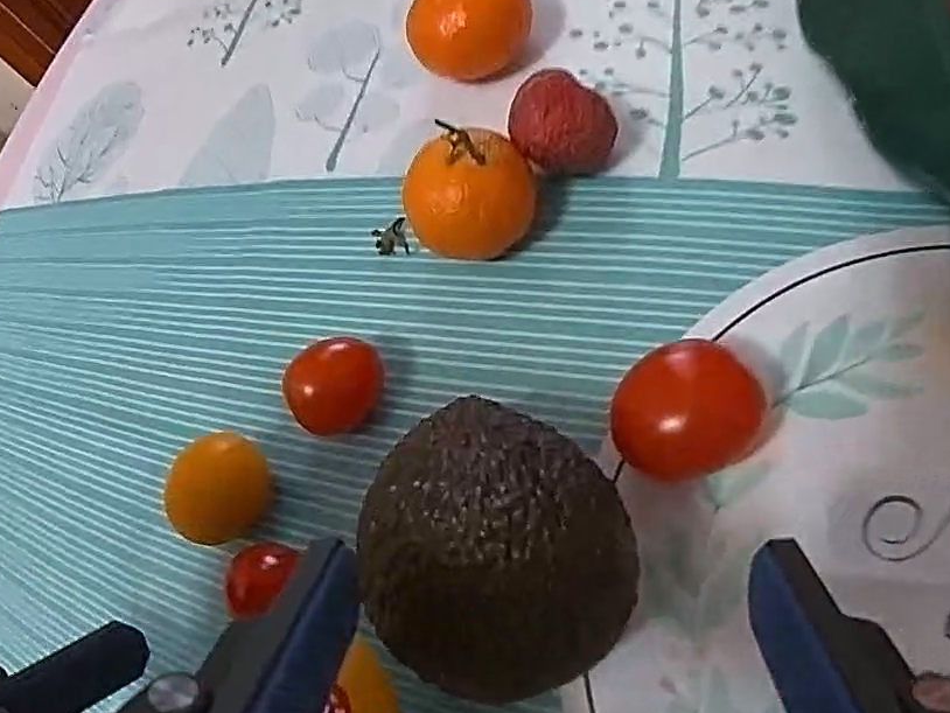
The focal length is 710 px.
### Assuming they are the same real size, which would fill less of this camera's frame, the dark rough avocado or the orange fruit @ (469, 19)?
the orange fruit

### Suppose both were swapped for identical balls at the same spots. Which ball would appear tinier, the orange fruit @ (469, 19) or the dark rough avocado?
the orange fruit

